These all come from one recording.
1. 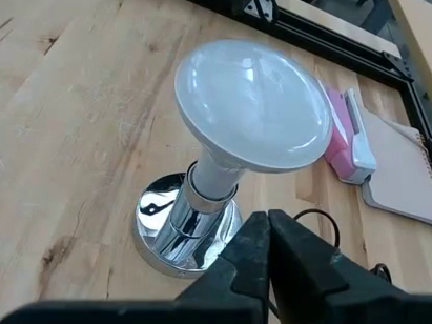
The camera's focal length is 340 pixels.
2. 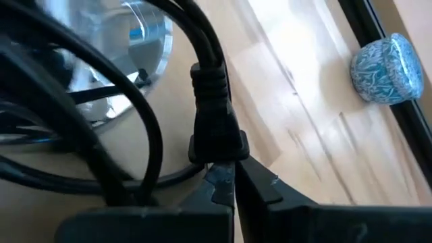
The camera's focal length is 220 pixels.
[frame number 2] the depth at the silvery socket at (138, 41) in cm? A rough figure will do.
Approximately 10 centimetres.
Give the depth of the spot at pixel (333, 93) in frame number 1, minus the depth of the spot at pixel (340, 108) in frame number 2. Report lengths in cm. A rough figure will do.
30 centimetres.
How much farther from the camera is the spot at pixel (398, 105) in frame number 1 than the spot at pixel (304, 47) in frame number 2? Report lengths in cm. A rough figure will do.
40 centimetres.
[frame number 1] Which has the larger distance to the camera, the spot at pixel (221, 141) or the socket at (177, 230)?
The socket at (177, 230).
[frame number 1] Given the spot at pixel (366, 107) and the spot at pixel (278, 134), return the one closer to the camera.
The spot at pixel (278, 134).
